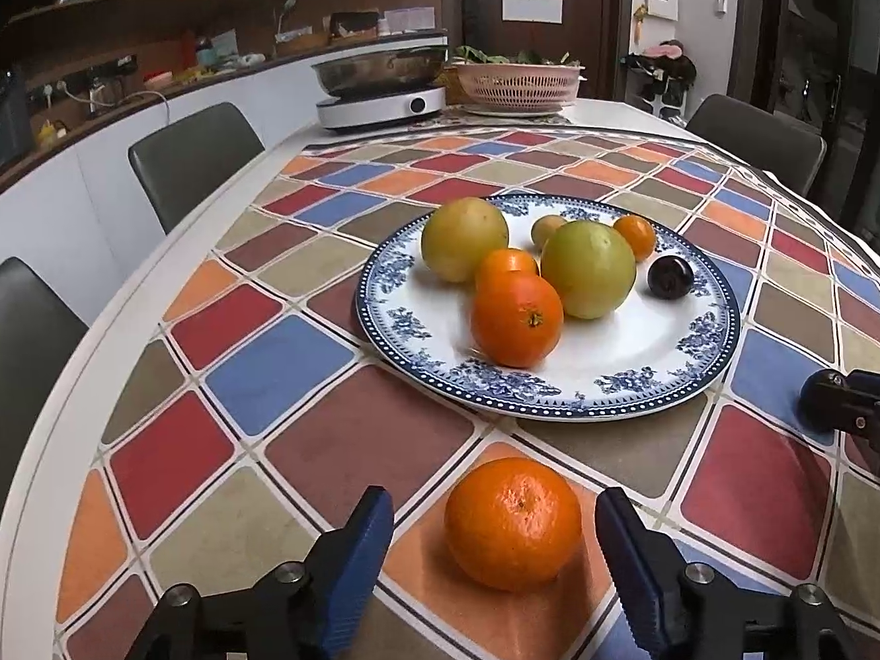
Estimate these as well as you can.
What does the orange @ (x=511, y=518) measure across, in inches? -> 1.5 in
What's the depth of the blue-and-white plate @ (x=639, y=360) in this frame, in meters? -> 0.181 m
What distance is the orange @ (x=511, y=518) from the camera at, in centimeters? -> 10.3 cm
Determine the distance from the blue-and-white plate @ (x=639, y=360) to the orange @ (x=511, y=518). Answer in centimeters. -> 11.1 cm
